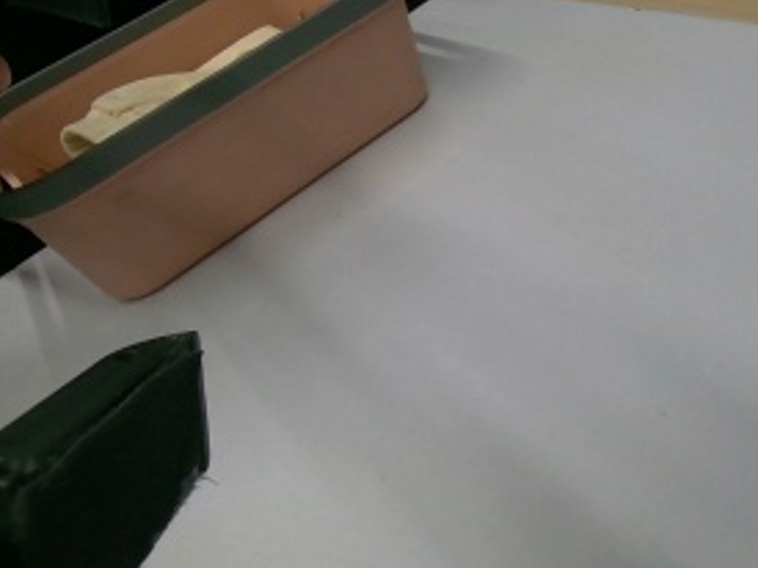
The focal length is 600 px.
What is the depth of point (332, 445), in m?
0.24
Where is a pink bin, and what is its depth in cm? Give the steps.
Location: (238, 142)
Opposite edges: (24, 223), (404, 6)
Size in pixels = sqrt((404 - 24)**2 + (223 - 6)**2) = 438 px
True size ~ 24.1 cm
Distance = focal length * true size / size in pixels = 600 * 24.1 / 438 = 33.0 cm
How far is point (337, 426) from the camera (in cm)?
24.9
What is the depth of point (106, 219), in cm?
31.2
